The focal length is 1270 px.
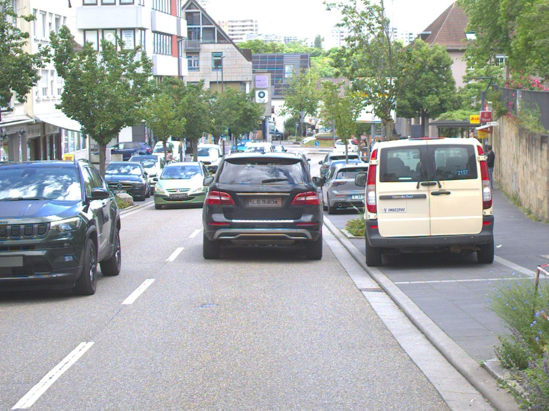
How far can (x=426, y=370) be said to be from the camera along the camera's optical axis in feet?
31.7

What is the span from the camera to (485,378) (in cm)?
926

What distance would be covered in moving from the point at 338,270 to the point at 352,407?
400 inches

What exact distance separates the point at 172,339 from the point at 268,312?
6.90 ft

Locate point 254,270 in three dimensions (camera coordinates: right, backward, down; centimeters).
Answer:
(-29, -1826, 93)

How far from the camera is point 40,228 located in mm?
14706

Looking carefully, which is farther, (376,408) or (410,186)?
(410,186)

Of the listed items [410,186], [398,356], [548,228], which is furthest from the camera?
[548,228]

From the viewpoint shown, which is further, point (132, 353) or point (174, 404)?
point (132, 353)

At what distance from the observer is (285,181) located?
19233mm

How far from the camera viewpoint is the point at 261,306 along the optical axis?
45.9ft

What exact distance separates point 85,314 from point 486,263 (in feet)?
24.9

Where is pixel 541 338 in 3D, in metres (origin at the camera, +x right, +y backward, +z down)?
(1.95, -9.22, 0.96)

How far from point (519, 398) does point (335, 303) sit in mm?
5848

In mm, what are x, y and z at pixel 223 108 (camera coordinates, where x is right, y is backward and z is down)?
(-2918, -72948, -5550)

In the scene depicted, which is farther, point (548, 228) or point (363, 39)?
point (363, 39)

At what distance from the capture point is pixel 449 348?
10.8m

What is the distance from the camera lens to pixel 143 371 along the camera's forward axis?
31.4 feet

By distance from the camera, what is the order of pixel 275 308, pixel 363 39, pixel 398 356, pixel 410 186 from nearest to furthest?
1. pixel 398 356
2. pixel 275 308
3. pixel 410 186
4. pixel 363 39

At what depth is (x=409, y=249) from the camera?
18.2m

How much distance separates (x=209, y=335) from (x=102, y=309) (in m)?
2.42

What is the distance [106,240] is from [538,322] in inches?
299

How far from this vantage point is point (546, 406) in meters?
7.31
